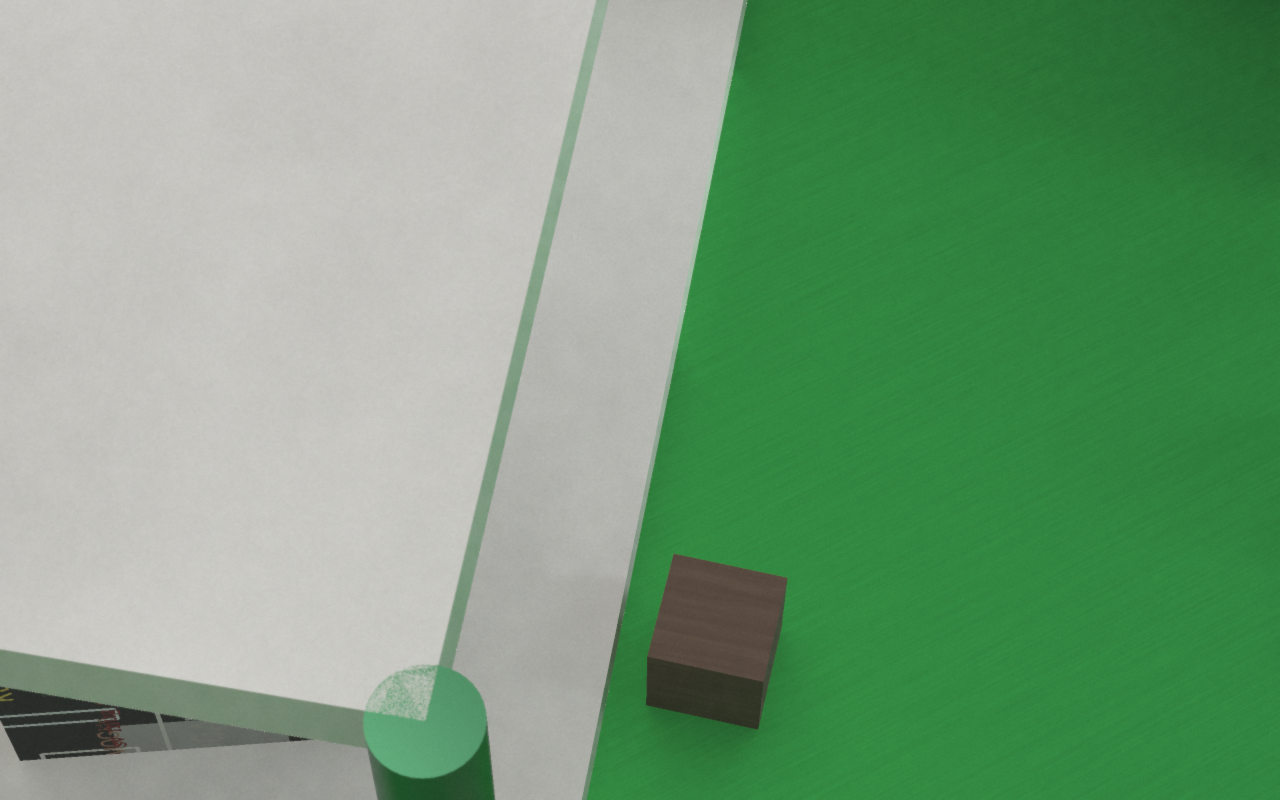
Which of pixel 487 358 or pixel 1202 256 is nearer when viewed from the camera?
pixel 487 358

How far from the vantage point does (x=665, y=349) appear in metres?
0.694

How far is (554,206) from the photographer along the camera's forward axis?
1.344 feet

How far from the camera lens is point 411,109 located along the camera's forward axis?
1.345ft

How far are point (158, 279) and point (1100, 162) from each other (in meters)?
0.401

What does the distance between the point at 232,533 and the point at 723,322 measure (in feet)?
1.154

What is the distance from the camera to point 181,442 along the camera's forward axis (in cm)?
38.0

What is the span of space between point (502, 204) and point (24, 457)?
0.258 ft

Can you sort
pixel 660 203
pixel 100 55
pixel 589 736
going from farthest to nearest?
pixel 660 203, pixel 589 736, pixel 100 55

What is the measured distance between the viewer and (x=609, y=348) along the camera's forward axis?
694 mm

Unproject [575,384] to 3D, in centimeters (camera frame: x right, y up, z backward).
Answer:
(-1.6, 0.4, -68.8)

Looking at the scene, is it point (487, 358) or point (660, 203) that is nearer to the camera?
point (487, 358)

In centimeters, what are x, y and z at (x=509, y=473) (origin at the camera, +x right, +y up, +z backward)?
(-3.3, -1.8, -67.5)

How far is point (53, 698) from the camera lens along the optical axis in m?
0.606

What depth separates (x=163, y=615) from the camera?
0.367 m

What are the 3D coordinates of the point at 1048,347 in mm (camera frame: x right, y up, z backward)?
(107, 14, -710)

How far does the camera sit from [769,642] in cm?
63.6

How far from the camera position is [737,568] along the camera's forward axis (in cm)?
64.6

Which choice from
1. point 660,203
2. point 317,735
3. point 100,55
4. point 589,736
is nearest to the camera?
point 317,735

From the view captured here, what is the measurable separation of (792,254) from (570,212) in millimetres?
61

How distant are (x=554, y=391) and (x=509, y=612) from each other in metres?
0.063

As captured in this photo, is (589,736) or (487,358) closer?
(487,358)

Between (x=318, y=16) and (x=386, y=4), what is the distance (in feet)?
0.035
